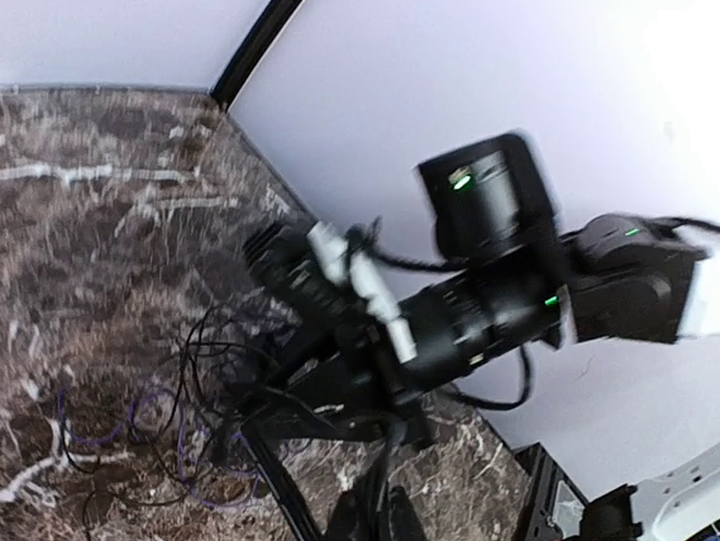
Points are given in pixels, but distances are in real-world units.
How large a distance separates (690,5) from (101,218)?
0.654 m

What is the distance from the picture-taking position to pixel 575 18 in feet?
1.326

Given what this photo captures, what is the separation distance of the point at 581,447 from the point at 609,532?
0.844 ft

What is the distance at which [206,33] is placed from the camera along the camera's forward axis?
530 mm

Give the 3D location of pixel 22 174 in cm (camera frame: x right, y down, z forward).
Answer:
(-29.4, -8.4, 29.3)

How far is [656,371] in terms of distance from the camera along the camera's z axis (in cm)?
45.9

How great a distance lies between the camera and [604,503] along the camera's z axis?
324 mm

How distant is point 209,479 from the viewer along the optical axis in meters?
0.257

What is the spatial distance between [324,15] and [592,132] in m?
0.399

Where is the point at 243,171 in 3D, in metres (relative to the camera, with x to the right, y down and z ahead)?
(-0.144, -0.122, 0.515)

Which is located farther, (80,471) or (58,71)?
(58,71)

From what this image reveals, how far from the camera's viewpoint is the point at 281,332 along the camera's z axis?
1.279 feet

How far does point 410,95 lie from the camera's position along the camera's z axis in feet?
1.726

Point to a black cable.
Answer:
(390, 458)

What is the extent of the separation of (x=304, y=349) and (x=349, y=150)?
1.328 ft

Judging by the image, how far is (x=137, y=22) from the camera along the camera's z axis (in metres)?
0.427

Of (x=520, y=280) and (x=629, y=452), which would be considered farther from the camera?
(x=629, y=452)

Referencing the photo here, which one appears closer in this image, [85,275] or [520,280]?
[520,280]
